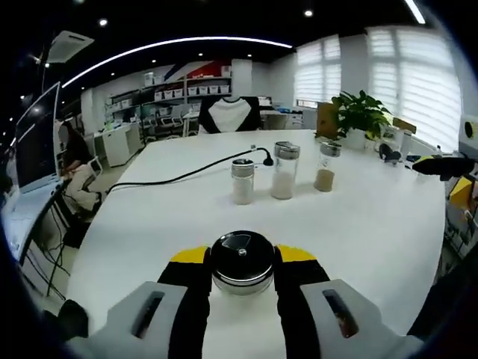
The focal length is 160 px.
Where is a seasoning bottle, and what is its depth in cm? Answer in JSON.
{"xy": [286, 152], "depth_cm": 30.3}
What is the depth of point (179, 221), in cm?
28.4
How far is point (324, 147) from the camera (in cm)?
34.0
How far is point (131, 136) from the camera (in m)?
2.875
